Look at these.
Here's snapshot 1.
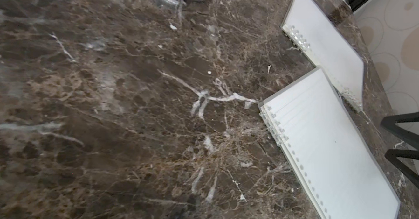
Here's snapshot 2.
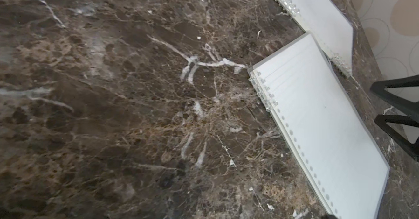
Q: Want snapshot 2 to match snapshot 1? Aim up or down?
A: up
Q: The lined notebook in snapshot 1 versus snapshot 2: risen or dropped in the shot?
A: dropped
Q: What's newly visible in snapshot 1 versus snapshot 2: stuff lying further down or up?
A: up
